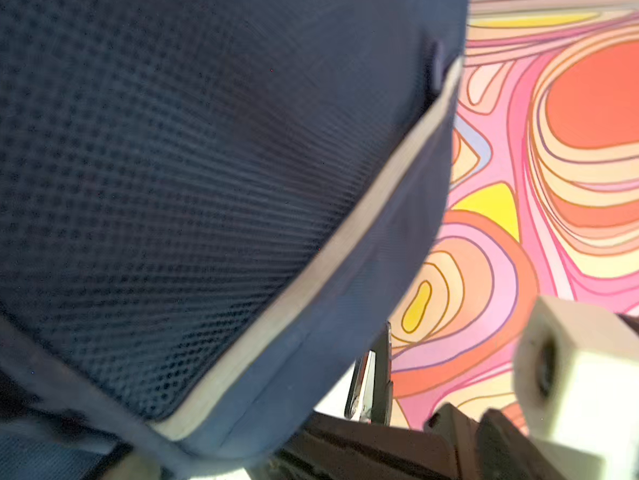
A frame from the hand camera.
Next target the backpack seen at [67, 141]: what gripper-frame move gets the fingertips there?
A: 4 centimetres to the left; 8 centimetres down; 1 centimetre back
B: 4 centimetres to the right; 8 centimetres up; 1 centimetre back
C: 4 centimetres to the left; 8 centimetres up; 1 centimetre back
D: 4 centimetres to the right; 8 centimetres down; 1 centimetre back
C

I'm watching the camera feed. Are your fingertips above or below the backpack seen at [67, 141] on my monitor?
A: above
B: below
B

